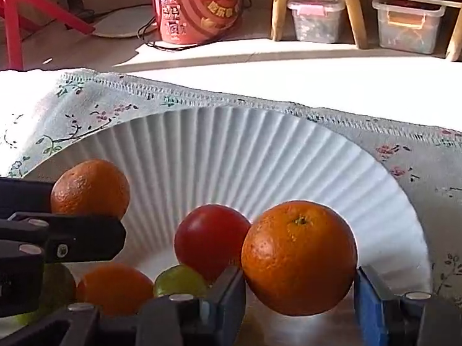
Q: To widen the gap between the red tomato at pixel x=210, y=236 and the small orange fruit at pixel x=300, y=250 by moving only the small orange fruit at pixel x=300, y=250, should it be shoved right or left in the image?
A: right
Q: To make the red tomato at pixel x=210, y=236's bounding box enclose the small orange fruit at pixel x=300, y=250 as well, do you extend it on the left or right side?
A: right
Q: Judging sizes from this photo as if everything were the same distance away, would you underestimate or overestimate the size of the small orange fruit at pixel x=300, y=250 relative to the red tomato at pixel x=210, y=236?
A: overestimate
